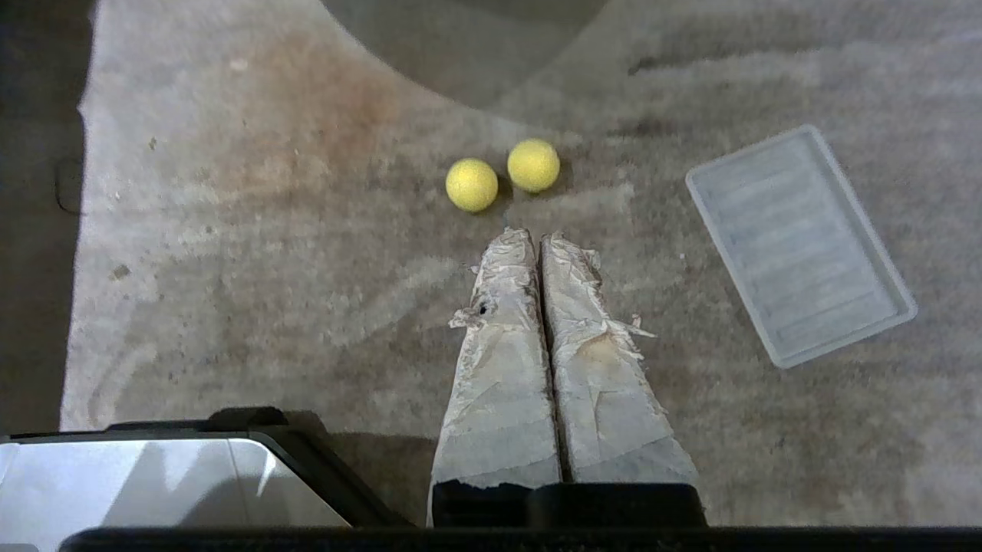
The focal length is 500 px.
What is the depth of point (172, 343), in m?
0.68
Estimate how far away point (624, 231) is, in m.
0.65
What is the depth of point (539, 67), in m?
0.70
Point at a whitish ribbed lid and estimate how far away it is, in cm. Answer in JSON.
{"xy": [799, 244], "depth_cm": 62.6}
